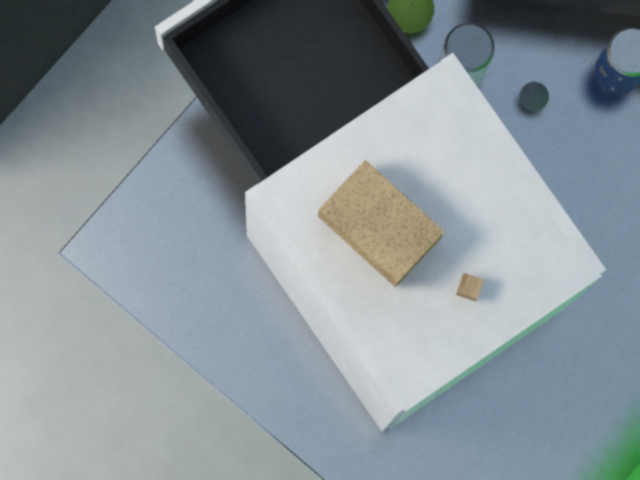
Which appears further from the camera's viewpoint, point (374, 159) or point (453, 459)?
point (453, 459)

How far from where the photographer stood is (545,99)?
312.4 centimetres

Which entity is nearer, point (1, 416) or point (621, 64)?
point (621, 64)

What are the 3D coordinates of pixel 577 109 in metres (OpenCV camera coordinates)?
(0.347, -0.176, 3.156)

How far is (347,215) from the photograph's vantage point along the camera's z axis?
8.874 ft

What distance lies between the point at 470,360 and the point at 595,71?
1.918 ft

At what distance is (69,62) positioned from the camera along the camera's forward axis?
3852mm

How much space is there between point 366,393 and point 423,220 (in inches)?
13.02

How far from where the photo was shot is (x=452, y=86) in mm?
2789

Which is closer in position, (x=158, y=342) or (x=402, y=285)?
(x=402, y=285)

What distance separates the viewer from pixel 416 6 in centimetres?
311.1

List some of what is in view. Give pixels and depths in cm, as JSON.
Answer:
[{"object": "cube", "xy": [469, 287], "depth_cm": 273.1}, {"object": "box", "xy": [380, 223], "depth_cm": 270.4}]

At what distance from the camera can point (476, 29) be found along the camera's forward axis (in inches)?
119.81

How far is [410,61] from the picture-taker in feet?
9.394

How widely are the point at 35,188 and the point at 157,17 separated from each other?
0.348 metres

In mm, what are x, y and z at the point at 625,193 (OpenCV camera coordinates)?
(410, -62, 3142)

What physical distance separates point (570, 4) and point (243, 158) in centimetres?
58.3

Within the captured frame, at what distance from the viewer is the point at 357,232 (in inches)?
106.39
